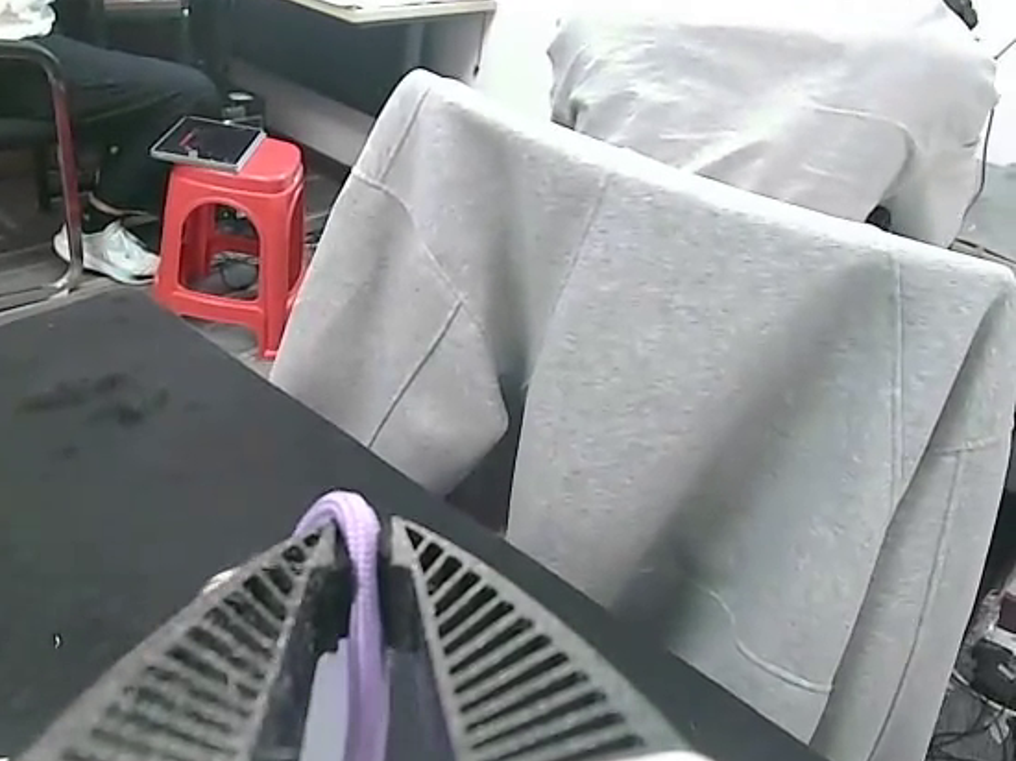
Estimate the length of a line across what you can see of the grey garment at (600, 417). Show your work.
True span ~ 58.8 cm
Opposite edges: (295, 315), (985, 546)
Span in pixels = sqrt((985 - 295)**2 + (546 - 315)**2) = 728 px
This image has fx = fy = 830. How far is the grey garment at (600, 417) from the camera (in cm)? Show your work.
Depth = focal length * true span / span in pixels = 830 * 58.8 / 728 = 67.0 cm
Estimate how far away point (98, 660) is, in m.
0.48
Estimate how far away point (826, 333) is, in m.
0.57
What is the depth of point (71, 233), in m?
2.02
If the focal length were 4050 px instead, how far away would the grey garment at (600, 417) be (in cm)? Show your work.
Depth = focal length * true span / span in pixels = 4050 * 58.8 / 728 = 327.1 cm
